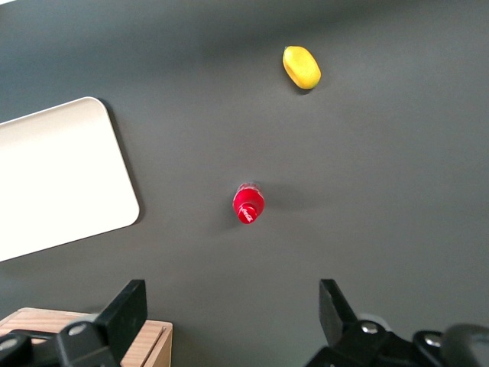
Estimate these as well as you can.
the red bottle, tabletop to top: 13.8 centimetres
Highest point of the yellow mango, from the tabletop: 3.0 centimetres
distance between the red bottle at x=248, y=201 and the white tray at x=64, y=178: 38.9 centimetres
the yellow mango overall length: 8.4 centimetres
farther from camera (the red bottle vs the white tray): the white tray
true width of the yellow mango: 5.4 centimetres
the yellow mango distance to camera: 53.0 centimetres
